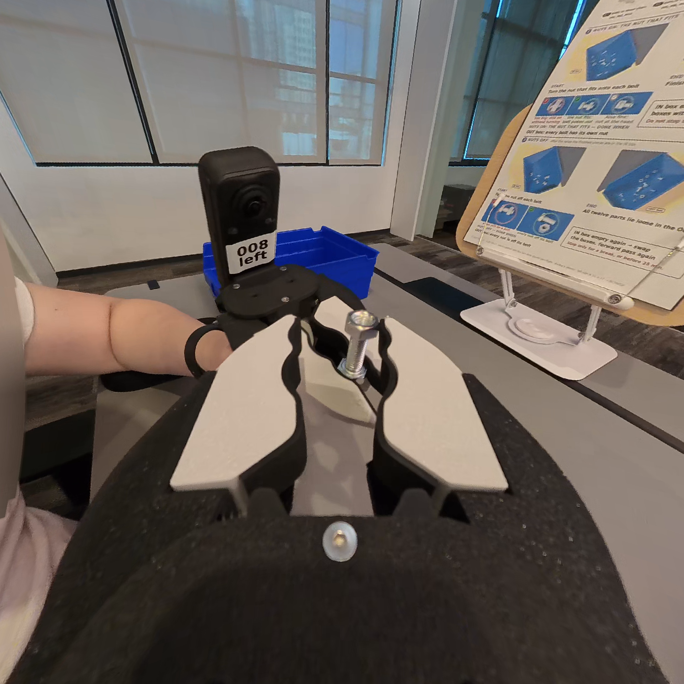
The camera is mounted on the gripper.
Seen from the camera, the bolt seen at <356, 350> lies at a depth of 15 cm.
In this image, the spot at <217, 32> is behind the nut seen at <361, 324> by roughly 193 cm.
The distance from the bolt seen at <356, 350> to the stand seen at <503, 155> is 50 cm.
The camera is separated from the stand seen at <503, 155> by 46 cm.
The range from the camera to the spot at <79, 632> is 4 cm.
